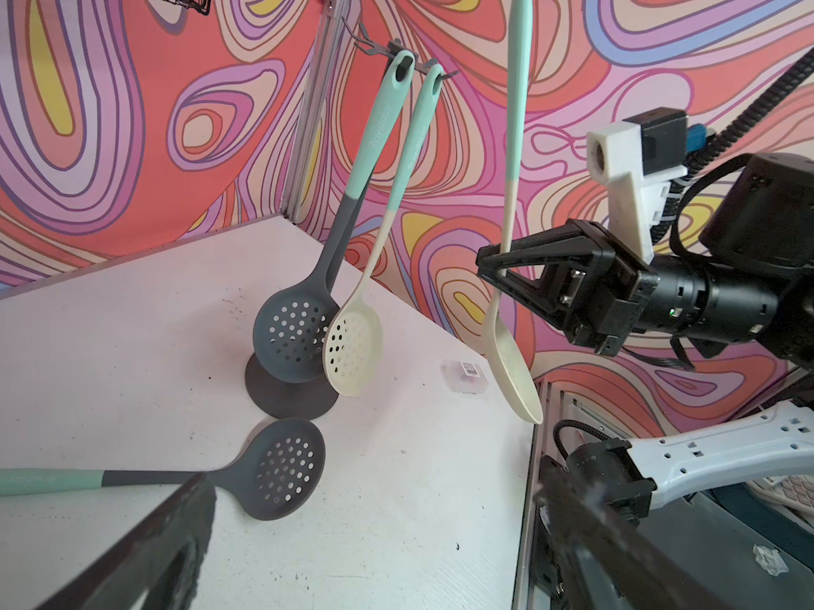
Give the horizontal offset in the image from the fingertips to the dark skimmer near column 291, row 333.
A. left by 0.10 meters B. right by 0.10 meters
A

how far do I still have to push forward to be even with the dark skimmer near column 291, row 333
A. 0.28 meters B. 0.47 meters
A

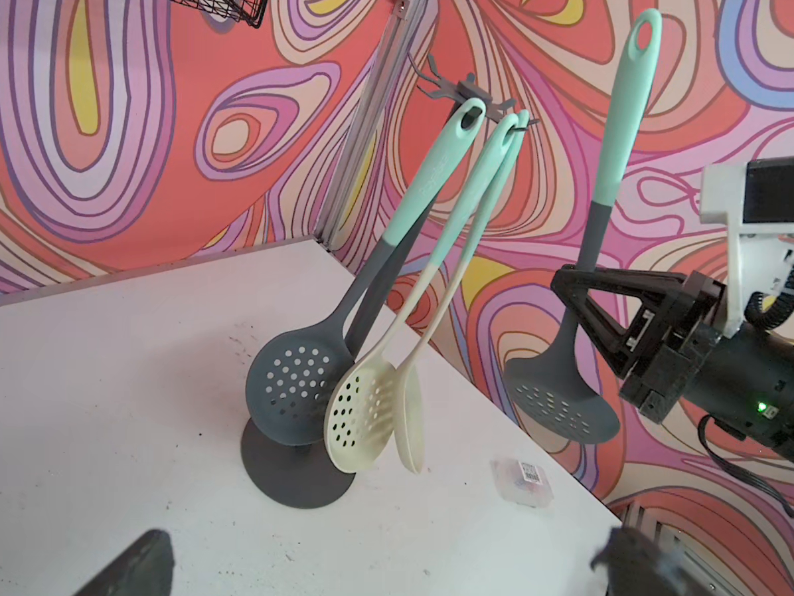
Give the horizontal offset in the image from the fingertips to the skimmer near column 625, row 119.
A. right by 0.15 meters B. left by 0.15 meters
A

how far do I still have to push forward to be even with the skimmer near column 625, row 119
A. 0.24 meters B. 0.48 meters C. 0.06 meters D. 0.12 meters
A

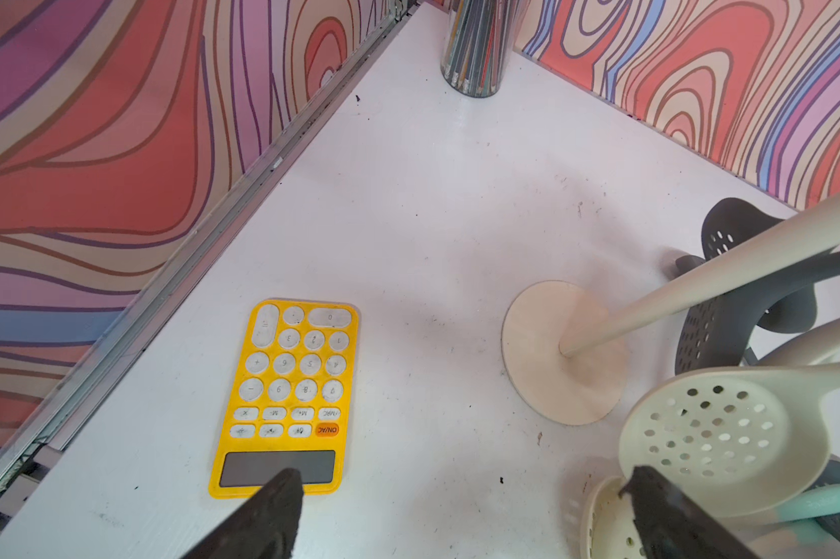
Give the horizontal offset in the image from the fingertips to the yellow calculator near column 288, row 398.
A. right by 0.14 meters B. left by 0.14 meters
B

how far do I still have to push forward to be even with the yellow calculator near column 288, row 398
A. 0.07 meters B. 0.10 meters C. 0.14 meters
C

